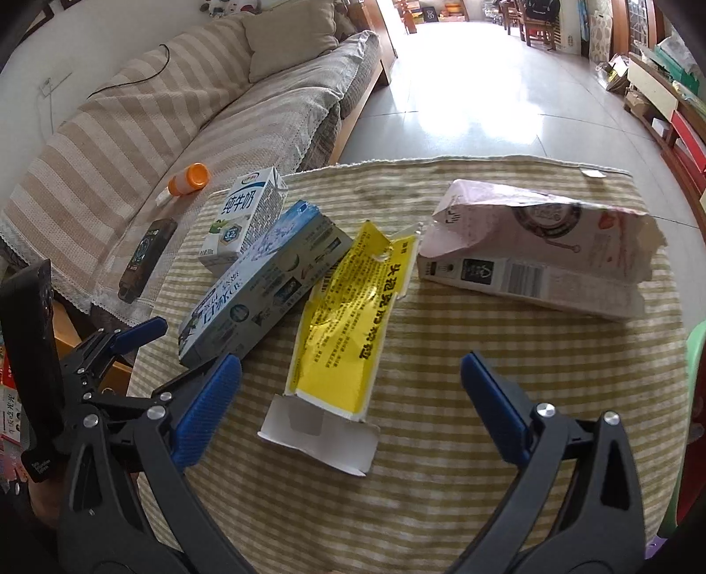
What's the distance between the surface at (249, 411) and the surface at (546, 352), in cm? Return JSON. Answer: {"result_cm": 20.4}
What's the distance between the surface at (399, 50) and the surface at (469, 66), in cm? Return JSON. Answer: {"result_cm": 85.9}
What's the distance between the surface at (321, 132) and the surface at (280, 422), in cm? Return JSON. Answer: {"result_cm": 69.0}
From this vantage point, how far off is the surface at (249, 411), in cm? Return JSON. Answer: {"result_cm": 17.1}
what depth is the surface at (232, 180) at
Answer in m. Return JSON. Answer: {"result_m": 0.473}
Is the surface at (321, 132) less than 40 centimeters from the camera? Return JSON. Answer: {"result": false}
